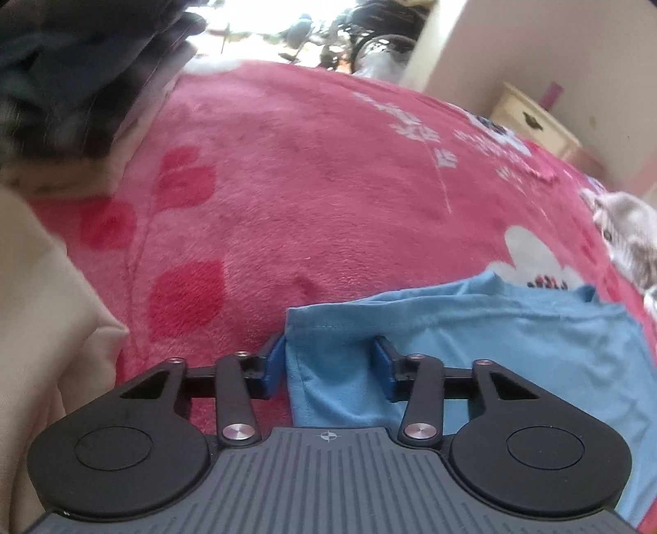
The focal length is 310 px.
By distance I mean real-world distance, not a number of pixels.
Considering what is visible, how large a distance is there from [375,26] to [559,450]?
1.988 metres

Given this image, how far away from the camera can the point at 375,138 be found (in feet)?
1.035

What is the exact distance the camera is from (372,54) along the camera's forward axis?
1.433m

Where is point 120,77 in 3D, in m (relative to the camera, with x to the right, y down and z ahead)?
(-0.133, -0.122, 0.131)

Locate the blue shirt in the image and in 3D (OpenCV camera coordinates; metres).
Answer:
[472, 341], at (0.092, 0.046, 0.181)

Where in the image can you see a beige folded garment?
[45,349]

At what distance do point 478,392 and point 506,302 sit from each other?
164 millimetres

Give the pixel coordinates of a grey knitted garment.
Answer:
[628, 234]

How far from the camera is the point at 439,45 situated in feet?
3.789

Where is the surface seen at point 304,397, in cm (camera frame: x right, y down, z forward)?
(-1.2, 5.6, 12.8)

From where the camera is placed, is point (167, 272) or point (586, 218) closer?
point (167, 272)

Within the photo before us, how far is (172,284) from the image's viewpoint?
0.151m

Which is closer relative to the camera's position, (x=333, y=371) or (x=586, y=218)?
(x=333, y=371)

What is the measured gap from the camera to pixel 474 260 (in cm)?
24.0

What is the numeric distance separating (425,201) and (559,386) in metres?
0.200

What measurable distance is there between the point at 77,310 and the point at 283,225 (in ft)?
0.456

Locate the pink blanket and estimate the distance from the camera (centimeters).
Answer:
(329,185), 24.1 centimeters

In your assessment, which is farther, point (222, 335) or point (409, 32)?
point (409, 32)

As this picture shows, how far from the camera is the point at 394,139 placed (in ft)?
1.076

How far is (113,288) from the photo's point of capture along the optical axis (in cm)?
13.7

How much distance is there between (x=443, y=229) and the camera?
25.2 cm
